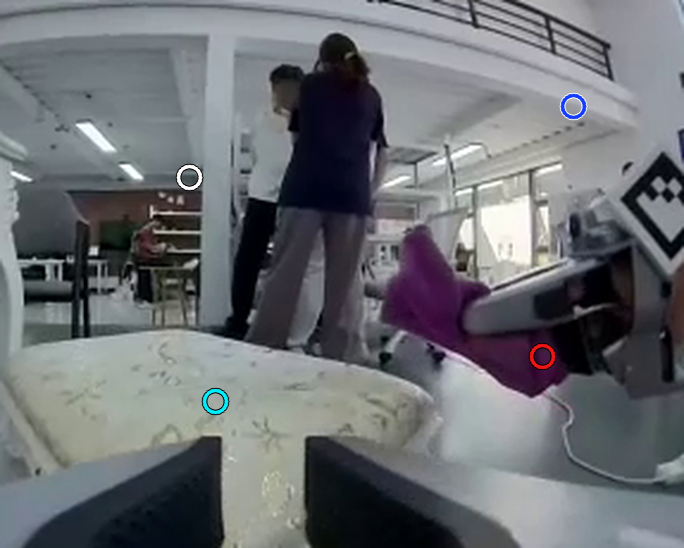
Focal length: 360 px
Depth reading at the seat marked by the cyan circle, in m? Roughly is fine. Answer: roughly 0.2 m
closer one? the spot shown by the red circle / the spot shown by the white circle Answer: the spot shown by the red circle
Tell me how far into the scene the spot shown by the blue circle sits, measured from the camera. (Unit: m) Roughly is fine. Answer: roughly 4.0 m
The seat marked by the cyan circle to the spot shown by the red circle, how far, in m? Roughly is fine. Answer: roughly 0.2 m
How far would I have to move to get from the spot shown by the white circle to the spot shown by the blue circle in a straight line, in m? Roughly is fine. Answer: roughly 5.4 m
